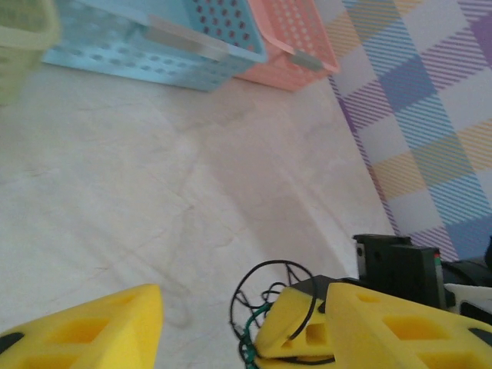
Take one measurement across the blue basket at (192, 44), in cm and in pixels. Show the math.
Physical size ~ 19.0 cm
Opposite edges: (58, 45), (264, 45)
Size in pixels = 264 - 58 = 206 px
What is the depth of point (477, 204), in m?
0.59
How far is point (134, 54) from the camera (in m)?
0.25
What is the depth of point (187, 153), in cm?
30.6
